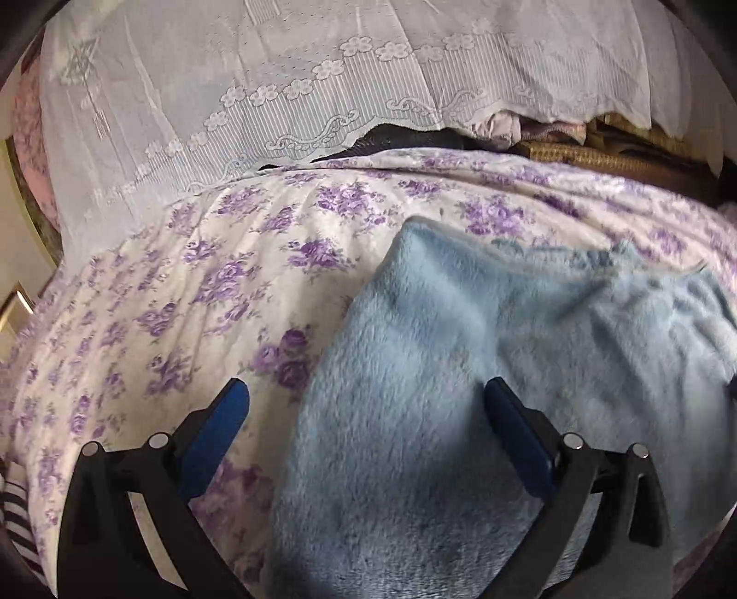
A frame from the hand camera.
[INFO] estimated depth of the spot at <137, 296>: 26.3 cm
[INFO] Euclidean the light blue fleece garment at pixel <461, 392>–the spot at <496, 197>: 24.0 cm
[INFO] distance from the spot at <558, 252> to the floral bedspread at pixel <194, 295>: 30.0 cm
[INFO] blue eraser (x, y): Not in this picture
